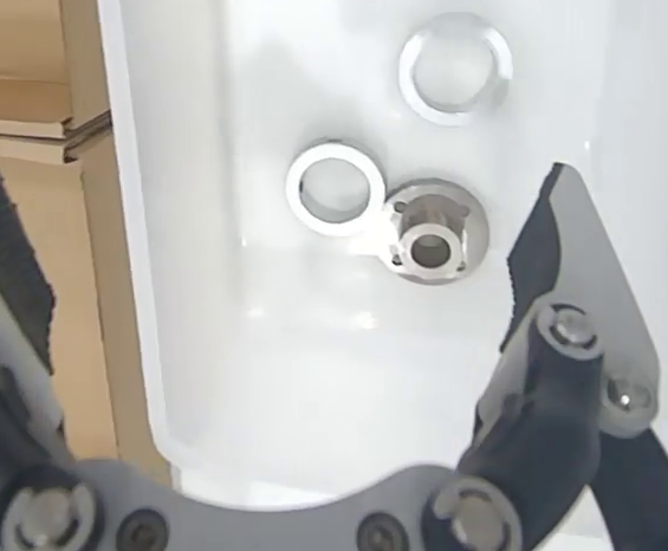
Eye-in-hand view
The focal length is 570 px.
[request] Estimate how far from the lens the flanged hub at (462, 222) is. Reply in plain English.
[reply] It's 280mm away.
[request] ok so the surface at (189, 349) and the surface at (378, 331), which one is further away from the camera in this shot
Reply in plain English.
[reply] the surface at (378, 331)
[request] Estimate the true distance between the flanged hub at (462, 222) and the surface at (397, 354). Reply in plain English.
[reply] Straight line: 95mm.
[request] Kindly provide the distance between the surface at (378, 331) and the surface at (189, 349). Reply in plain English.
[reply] Estimated: 108mm.
